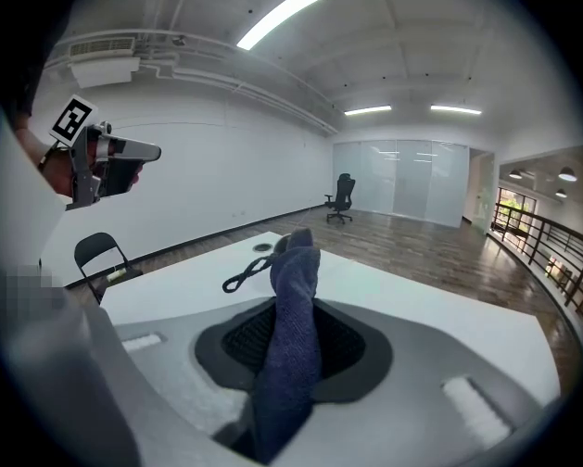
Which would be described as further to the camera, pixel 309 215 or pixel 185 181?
pixel 309 215

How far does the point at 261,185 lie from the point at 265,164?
18.13 inches

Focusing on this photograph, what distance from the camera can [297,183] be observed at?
354.1 centimetres

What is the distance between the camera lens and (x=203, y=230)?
7.422ft

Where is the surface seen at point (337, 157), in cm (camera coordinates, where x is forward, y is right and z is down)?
(397.5, 145.3, -241.5)

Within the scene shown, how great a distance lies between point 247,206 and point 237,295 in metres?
2.71

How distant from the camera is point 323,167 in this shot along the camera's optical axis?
408.3 centimetres

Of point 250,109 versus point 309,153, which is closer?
point 250,109

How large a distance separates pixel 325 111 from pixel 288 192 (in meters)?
2.75

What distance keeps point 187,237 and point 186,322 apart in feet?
8.14

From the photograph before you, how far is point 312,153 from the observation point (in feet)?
11.90

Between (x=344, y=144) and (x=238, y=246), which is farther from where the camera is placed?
(x=344, y=144)

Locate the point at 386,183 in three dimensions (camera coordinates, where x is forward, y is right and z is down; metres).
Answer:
(3.276, 2.582, -1.383)

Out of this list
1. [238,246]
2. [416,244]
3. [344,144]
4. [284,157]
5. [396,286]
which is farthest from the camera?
[344,144]

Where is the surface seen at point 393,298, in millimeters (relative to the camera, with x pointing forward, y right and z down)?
(212, 189, 122)

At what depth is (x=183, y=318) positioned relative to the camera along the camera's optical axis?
19.1 cm

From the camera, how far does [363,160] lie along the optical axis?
3496mm

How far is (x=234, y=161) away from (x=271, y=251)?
8.273ft

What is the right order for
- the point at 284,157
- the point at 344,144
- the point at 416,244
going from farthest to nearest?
the point at 344,144 → the point at 284,157 → the point at 416,244

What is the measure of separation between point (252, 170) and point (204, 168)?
92.4cm

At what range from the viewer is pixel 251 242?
48.4 centimetres

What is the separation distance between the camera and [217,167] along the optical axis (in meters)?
2.12

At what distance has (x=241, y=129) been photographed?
2162 mm
